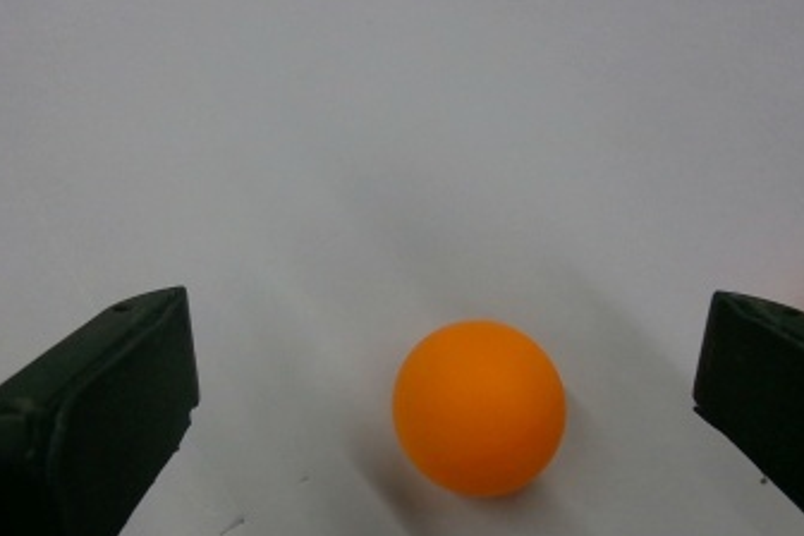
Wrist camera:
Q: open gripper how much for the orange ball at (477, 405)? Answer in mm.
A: Around 37 mm, I'd say.
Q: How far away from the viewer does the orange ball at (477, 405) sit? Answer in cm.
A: Maybe 10.8 cm.
